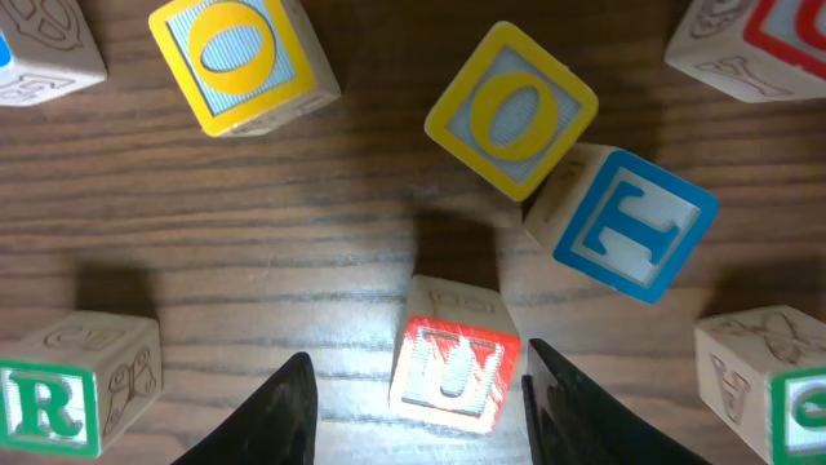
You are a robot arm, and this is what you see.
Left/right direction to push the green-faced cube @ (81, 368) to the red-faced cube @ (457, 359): right.
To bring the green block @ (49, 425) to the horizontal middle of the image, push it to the right.
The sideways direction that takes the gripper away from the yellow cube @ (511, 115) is left.
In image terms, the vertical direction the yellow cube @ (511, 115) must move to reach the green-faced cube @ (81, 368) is down.
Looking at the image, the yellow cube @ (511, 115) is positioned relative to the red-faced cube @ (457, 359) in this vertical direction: up.
